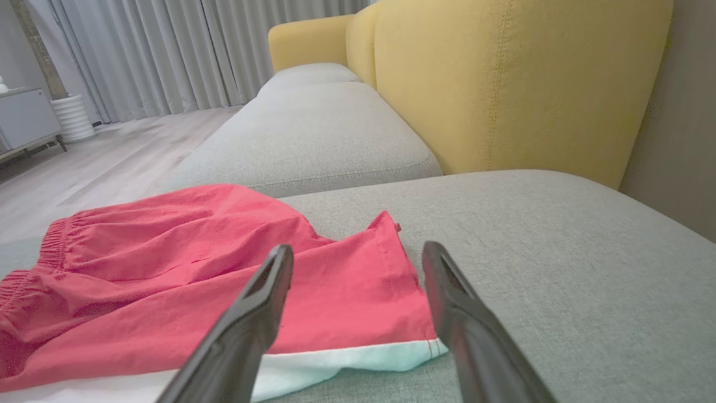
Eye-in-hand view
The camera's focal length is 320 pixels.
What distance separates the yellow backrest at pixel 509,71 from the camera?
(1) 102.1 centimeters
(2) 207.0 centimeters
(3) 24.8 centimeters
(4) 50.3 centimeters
(4)
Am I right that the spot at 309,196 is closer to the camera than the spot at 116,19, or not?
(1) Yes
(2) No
(1)
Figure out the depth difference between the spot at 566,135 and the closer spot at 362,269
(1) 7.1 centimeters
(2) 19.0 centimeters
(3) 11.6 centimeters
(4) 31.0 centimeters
(4)
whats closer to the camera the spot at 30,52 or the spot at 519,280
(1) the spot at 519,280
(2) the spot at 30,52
(1)
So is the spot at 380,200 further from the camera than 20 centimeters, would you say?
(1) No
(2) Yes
(2)
